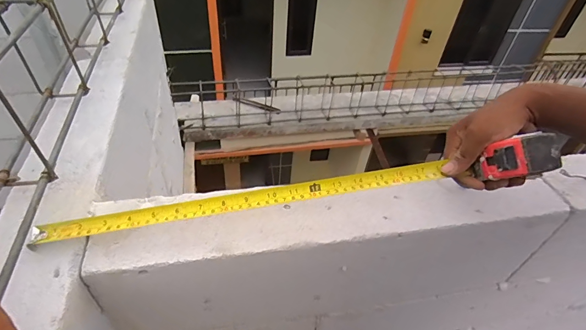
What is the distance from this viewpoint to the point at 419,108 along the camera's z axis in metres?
1.801

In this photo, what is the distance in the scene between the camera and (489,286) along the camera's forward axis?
0.596 m

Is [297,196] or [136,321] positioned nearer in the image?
[297,196]

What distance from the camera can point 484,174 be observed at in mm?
391

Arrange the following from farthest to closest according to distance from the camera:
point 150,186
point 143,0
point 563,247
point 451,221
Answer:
point 143,0 > point 150,186 > point 563,247 > point 451,221

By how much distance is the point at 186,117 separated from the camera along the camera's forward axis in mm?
1625

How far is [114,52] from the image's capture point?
0.684 m

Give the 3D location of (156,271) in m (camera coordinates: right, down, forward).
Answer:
(-0.144, 0.113, 0.362)

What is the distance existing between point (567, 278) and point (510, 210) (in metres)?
0.322

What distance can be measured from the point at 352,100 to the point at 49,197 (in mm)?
1590

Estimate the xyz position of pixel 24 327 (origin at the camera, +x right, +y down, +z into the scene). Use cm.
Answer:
(-23.8, 14.4, 30.1)

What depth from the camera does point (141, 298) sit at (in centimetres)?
39.7

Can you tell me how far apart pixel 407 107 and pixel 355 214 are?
1508 mm

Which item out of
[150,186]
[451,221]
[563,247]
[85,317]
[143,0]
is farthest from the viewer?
[143,0]

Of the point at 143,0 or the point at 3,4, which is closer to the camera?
the point at 3,4

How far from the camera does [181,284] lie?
38.9cm

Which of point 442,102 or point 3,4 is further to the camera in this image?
point 442,102

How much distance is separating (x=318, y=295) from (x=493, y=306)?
1.343 ft

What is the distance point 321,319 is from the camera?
550mm

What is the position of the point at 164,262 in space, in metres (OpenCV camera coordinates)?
(-0.135, 0.103, 0.361)

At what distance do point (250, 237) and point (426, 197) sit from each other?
0.780 feet

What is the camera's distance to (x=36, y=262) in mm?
348

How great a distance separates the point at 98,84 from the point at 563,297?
3.312ft
